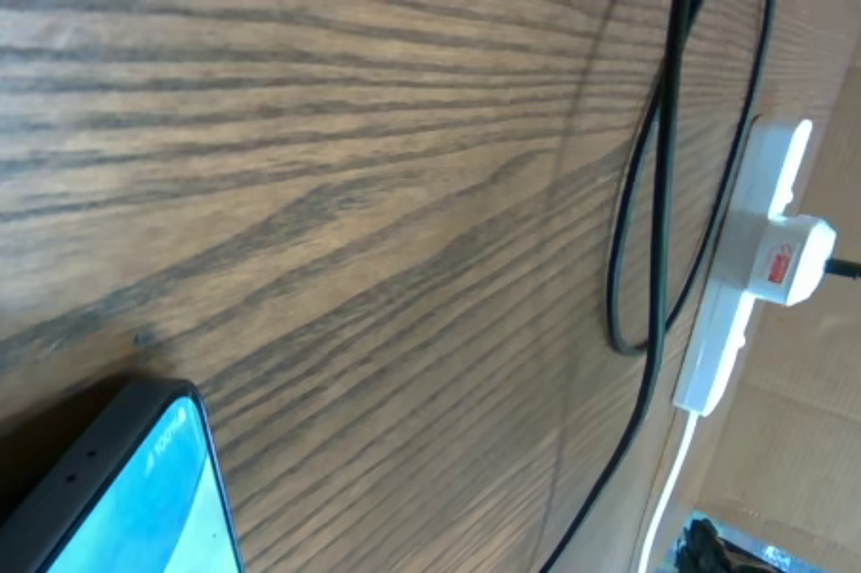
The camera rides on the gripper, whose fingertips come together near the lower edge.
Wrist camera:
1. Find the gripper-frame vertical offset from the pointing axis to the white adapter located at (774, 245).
down by 3.9 cm
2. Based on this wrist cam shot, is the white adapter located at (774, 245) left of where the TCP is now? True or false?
false
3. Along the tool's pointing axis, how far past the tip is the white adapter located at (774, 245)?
~29.3 cm
